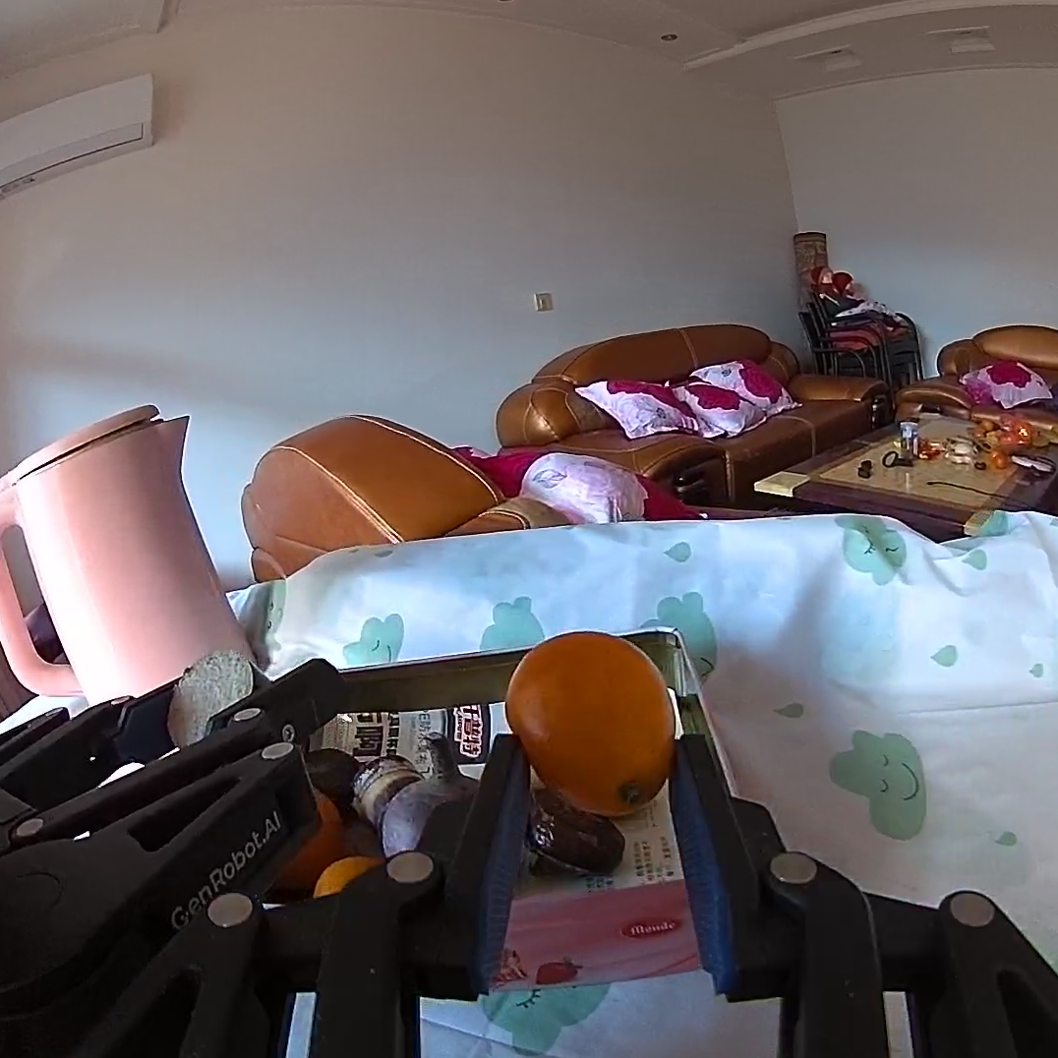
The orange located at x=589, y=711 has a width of 3.0cm.
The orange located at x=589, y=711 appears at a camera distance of 11.2cm.
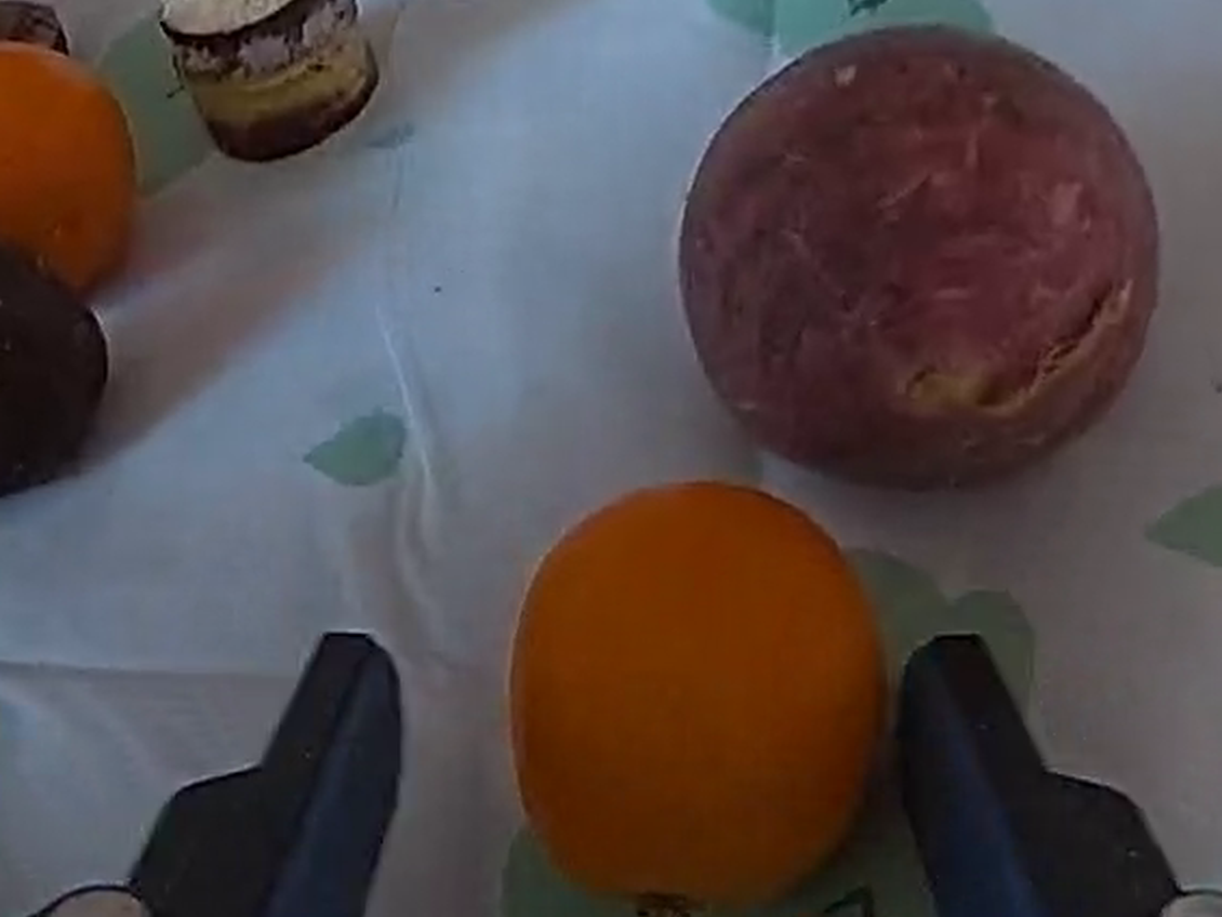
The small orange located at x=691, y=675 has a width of 3.2cm.
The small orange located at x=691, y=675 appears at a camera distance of 10.5cm.
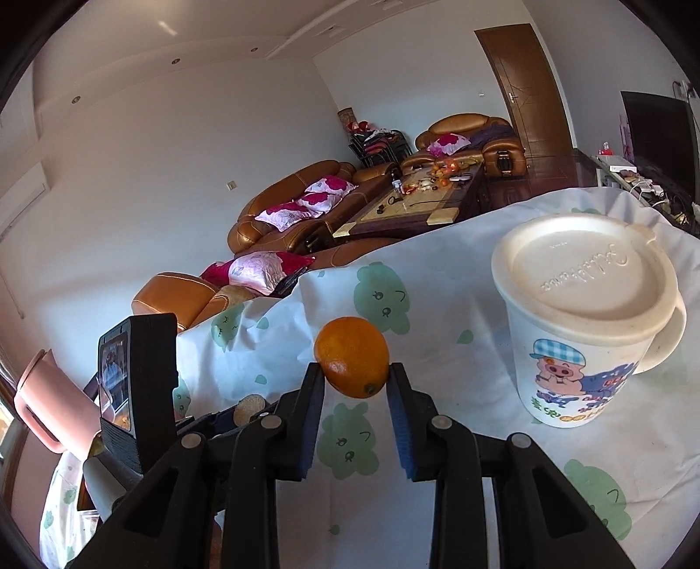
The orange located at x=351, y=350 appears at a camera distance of 11.1cm.
